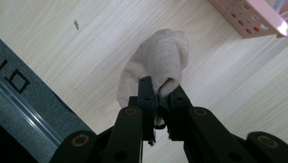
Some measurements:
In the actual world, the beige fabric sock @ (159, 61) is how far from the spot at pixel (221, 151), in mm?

63 millimeters.

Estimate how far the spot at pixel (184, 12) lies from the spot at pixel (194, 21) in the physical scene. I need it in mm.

20 millimeters.

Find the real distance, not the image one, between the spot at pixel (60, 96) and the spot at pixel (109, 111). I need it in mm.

90 millimeters.

